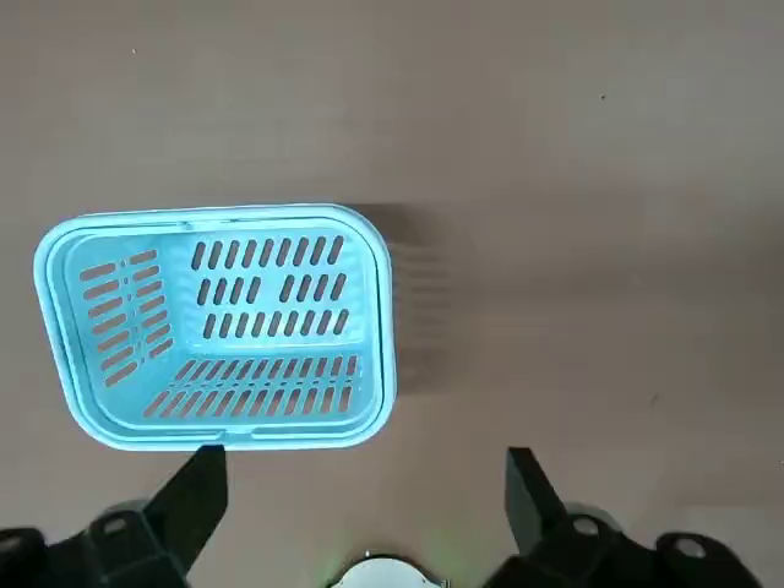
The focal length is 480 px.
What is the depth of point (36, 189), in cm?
58.5
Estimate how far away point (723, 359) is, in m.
0.62
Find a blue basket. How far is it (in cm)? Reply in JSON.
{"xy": [233, 327], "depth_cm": 62.7}
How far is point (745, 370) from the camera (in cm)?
62.4
